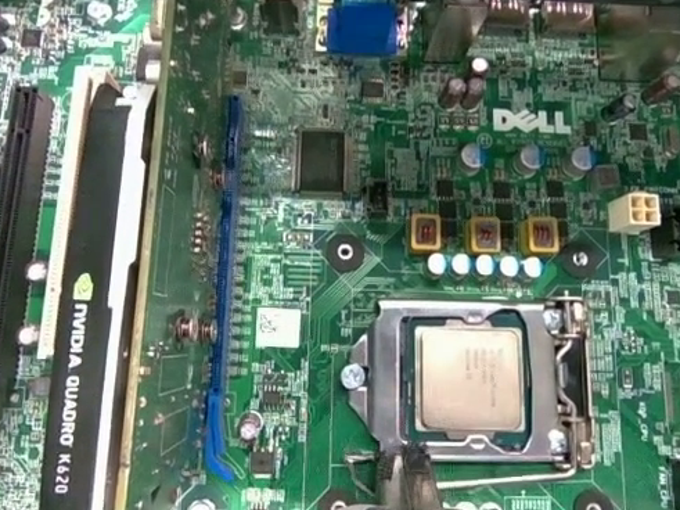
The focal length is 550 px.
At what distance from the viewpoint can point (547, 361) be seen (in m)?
0.166

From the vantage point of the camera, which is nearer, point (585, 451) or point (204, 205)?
point (204, 205)

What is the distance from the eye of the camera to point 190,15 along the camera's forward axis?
116mm

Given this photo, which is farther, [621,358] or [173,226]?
[621,358]

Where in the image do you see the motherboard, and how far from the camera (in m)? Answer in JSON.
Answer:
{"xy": [319, 261], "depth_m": 0.171}

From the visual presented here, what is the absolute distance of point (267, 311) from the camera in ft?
0.547

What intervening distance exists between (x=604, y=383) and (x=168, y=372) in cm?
13.1

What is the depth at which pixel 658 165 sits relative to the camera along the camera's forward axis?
0.593 ft

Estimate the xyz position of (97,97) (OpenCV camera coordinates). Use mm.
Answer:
(-47, -31, 106)

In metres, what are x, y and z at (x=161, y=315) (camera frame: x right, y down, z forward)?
(-0.034, 0.011, 0.104)

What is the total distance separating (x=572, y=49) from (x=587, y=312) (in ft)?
0.299

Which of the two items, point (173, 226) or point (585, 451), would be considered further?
point (585, 451)

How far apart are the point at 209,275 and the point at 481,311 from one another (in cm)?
8.0

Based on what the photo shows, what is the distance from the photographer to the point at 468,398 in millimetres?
161

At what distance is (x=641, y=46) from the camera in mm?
168

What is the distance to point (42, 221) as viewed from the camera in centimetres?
16.5

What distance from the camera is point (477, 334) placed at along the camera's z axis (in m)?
0.163

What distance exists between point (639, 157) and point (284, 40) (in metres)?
0.126
